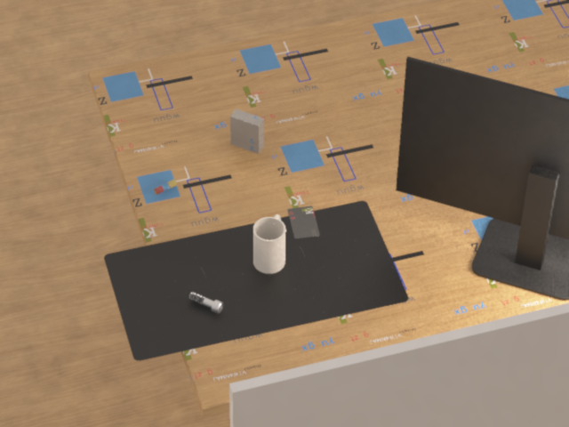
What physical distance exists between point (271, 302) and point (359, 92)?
2.129 feet

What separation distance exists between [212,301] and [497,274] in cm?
58.8

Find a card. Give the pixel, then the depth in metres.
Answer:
(303,222), 3.828 metres

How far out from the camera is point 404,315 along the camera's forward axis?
12.016 ft

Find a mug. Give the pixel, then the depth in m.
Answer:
(269, 245), 3.667 m

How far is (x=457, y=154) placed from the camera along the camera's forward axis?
3.621 metres

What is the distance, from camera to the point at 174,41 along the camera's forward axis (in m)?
5.406

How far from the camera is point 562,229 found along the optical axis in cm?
366.2

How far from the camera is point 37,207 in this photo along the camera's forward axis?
16.234ft

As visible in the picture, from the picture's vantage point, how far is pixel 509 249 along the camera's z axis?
377.1cm

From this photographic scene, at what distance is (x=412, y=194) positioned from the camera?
375.2 cm

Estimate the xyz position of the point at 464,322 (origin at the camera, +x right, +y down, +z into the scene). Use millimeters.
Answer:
(363, 219, 3652)

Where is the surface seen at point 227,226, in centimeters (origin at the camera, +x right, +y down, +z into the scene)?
(-12.1, 2.7, 382.0)

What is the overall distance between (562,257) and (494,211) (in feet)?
0.608

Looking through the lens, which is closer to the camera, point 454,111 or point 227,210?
point 454,111

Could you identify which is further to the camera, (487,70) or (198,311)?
(487,70)

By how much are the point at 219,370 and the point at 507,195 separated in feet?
2.225

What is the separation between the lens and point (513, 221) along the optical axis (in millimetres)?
3698

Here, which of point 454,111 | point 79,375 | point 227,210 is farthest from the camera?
point 79,375
